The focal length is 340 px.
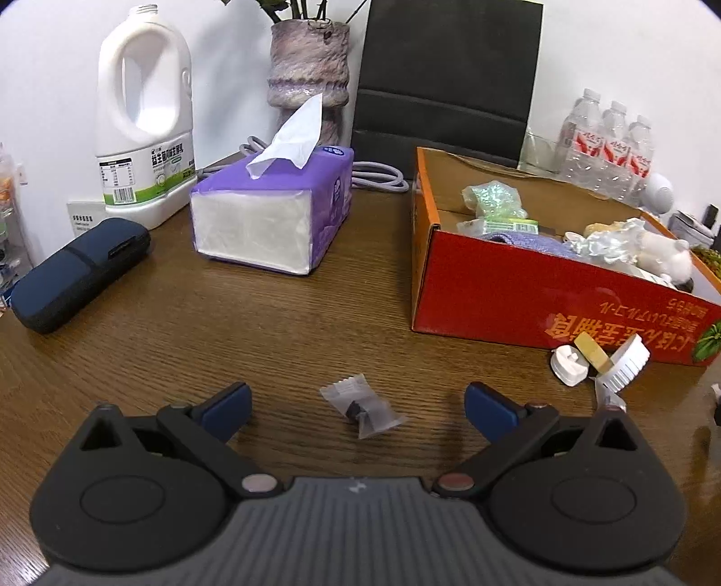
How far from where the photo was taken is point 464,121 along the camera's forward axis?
424mm

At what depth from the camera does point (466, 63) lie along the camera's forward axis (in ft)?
1.23

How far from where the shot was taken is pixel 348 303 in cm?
23.0

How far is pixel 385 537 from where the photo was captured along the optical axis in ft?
0.15

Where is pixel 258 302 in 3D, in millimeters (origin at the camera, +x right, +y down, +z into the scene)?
(-68, 0, 223)

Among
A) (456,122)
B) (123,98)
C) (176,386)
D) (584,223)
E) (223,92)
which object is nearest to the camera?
(176,386)

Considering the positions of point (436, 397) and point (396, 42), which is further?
point (396, 42)

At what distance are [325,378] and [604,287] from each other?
0.17 metres

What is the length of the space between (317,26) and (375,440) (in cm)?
51.8

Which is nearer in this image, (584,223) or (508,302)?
(508,302)

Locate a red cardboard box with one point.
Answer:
[517, 289]

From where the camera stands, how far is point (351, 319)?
0.712ft

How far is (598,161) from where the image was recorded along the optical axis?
448mm

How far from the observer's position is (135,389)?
153 millimetres

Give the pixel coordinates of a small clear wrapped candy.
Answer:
(363, 409)

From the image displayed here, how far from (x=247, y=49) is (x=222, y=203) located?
523mm

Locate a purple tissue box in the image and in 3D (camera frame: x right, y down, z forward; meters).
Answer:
(275,212), at (-0.057, -0.062, 0.220)

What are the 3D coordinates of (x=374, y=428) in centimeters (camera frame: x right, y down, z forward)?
(0.7, 6.0, 15.4)

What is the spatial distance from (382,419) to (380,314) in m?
0.08

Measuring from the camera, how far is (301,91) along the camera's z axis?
16.93 inches
